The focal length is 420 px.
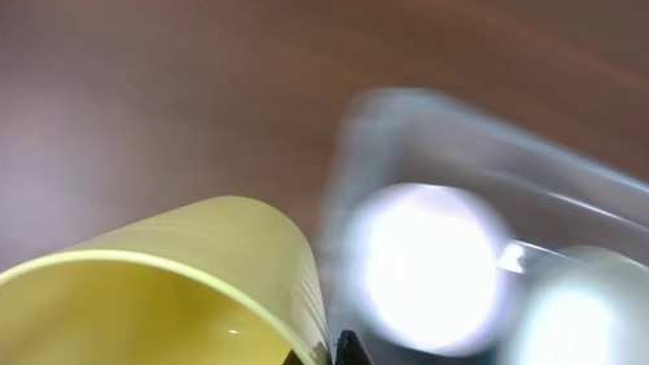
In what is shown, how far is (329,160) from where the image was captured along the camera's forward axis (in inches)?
14.72

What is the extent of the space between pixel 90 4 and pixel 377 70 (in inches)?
10.16

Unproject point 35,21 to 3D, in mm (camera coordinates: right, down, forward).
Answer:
(-232, -130, 343)

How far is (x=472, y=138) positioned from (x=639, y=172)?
0.726 ft

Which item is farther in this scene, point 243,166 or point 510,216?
point 510,216

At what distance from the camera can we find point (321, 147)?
1.233 ft

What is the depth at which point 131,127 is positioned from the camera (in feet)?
1.107

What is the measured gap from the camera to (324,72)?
399mm

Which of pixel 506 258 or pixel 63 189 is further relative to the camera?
pixel 506 258

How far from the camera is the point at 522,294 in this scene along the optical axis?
376 mm

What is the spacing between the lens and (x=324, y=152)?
0.375 meters

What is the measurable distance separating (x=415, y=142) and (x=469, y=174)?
2.49 inches

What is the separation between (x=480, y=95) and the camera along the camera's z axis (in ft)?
1.443

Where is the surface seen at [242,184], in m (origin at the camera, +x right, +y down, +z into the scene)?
(-0.068, 0.002, 0.347)

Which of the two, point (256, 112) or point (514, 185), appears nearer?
point (256, 112)

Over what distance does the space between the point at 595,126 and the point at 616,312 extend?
0.726ft

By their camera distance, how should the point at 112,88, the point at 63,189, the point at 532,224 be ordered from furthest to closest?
the point at 532,224 > the point at 112,88 > the point at 63,189

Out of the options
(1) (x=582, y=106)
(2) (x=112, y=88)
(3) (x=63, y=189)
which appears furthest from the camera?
(1) (x=582, y=106)

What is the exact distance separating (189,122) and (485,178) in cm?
28.2

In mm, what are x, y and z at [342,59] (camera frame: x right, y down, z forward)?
(18, -118, 408)

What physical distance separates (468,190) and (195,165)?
0.827 ft

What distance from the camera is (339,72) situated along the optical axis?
0.403 meters

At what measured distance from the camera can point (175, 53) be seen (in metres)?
0.366
